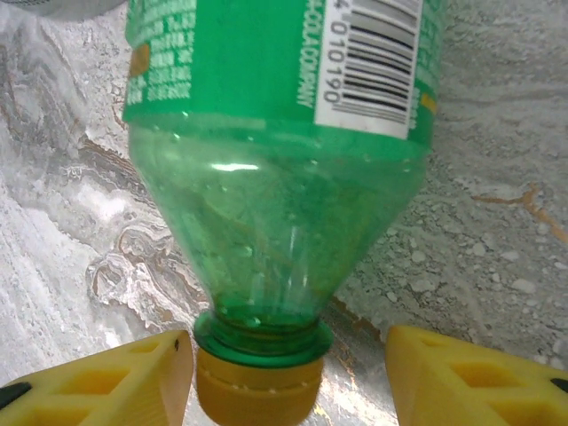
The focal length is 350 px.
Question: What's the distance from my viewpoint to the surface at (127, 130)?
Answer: 14.7 cm.

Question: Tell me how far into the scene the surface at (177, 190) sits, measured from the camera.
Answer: 6.3 cm.

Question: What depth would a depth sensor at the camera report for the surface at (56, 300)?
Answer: 17.3 cm.

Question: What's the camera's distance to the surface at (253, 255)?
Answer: 6.5 cm.

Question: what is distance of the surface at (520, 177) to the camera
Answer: 8.2 cm.

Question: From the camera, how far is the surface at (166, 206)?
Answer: 6.9 cm.

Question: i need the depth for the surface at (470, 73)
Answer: 8.7 cm.

